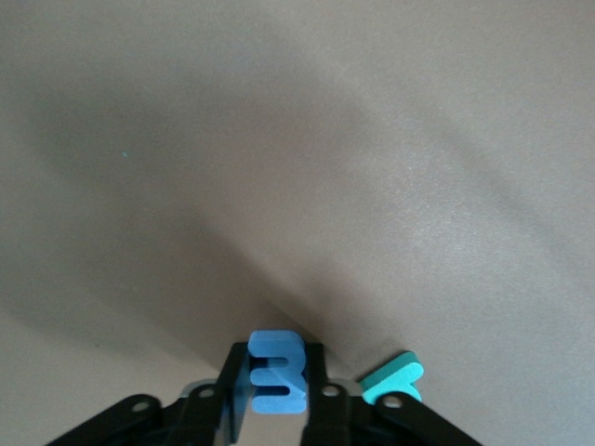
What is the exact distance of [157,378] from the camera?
0.161 metres

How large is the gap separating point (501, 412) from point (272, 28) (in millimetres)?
188

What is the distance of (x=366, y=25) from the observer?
0.412ft

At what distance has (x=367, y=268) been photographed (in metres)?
0.147

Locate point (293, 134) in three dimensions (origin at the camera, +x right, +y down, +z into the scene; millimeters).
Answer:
(-3, -35, 135)

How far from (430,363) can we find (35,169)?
0.181m

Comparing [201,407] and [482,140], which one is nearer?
[201,407]

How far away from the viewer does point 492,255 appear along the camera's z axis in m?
0.144

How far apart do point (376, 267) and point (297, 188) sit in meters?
0.045

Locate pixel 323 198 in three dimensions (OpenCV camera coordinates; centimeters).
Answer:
(0.9, -1.1, 14.0)

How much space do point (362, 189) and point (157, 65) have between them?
0.088m

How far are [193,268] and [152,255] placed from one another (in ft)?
0.058

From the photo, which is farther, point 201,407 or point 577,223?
point 577,223

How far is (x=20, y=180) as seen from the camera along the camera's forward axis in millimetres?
141

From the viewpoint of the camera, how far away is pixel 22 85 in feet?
0.434

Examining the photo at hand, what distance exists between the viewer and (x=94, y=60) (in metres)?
0.130

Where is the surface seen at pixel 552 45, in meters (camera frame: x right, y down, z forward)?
(0.089, -0.064, 0.126)

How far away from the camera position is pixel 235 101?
13.2cm

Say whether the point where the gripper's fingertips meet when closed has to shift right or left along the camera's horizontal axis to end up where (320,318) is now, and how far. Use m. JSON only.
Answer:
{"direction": "right", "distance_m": 0.019}

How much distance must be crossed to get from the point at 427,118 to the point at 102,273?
14.3 centimetres

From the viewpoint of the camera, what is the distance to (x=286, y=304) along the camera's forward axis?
0.151 m

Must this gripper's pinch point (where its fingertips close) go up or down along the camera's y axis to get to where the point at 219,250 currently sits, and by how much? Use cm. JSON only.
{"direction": "up", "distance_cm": 5.3}

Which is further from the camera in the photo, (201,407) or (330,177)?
(330,177)

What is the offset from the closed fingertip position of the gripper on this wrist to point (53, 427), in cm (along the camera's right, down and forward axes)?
(-10.6, 3.2, 0.4)

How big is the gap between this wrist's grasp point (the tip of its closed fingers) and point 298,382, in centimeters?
1.6
